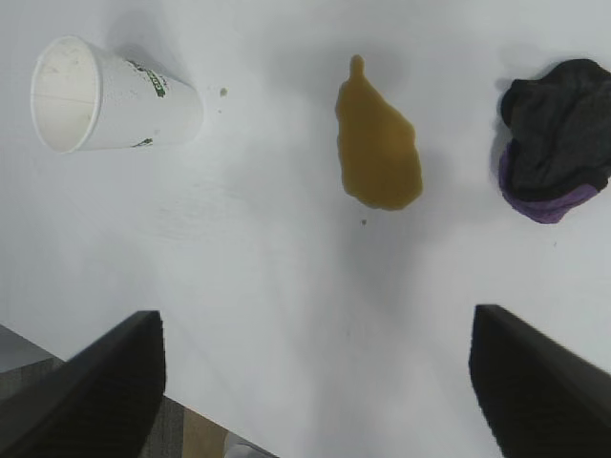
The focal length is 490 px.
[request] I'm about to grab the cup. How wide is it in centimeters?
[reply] 6.5
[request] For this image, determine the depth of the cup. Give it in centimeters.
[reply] 31.4
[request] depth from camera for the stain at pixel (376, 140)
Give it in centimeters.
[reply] 35.1
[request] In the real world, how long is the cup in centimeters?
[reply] 12.0
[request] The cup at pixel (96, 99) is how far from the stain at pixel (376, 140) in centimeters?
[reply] 18.8
